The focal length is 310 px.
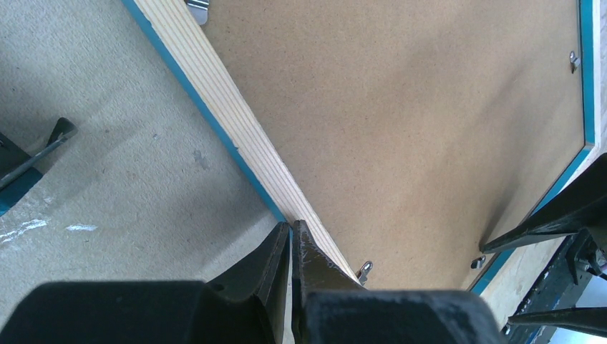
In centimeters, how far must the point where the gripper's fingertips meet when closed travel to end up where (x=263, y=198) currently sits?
2.1

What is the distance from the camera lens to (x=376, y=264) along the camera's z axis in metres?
0.205

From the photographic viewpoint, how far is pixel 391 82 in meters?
0.175

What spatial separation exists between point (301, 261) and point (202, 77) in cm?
7.8

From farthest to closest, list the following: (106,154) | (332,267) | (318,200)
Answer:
(318,200) → (106,154) → (332,267)

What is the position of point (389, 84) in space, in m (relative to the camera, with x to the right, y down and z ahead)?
(0.046, -0.051, 0.174)

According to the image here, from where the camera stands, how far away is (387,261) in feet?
0.686

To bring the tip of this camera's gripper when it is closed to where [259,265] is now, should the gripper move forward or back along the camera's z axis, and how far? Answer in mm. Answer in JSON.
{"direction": "back", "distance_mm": 59}

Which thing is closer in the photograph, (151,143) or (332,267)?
(332,267)

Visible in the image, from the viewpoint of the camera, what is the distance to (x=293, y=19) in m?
0.140

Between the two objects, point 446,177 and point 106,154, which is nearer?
point 106,154

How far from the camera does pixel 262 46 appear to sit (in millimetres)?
135

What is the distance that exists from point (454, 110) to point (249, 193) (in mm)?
150

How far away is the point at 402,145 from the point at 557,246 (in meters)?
0.347

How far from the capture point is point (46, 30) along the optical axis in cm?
10.4

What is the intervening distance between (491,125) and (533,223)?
3.13 inches

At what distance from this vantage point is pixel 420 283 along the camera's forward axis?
0.232 m

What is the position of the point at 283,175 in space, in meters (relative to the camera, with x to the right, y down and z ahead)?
(-0.011, 0.000, 0.141)

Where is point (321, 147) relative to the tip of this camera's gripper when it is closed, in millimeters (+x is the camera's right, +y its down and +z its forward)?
(15, -40, 15)

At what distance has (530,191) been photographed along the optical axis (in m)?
0.297

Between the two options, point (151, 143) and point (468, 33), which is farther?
point (468, 33)

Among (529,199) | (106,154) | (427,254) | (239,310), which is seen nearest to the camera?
(239,310)

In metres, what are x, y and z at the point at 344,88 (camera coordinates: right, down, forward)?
(0.019, -0.045, 0.160)

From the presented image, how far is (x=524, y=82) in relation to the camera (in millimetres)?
250

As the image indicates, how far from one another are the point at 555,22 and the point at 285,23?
252 millimetres

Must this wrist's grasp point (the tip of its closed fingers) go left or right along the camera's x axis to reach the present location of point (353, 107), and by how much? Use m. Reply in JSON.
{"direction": "right", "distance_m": 0.032}

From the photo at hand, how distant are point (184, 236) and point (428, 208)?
0.527 feet
